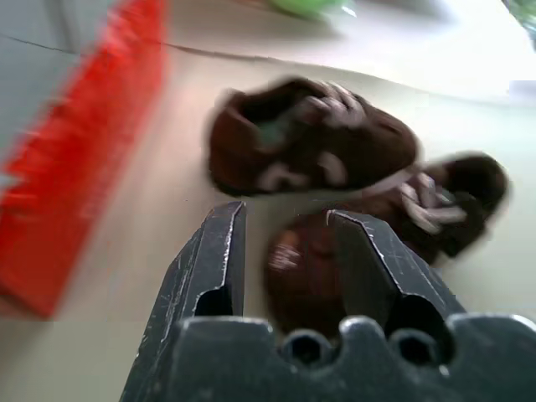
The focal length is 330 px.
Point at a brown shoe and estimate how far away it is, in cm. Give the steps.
Position in the image: (304, 134)
Edges: (309, 81), (314, 189)
Size in pixels = sqrt((314 - 309)^2 + (189 - 81)^2) = 108 px
Actual size ≈ 6.6 cm
Distance = focal length * actual size / size in pixels = 330 * 6.6 / 108 = 20.2 cm
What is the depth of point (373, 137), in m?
0.202
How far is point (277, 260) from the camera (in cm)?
18.7
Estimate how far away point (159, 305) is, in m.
0.063
